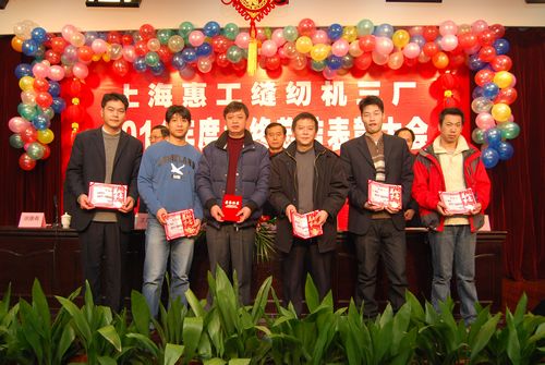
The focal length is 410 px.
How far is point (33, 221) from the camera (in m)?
3.805
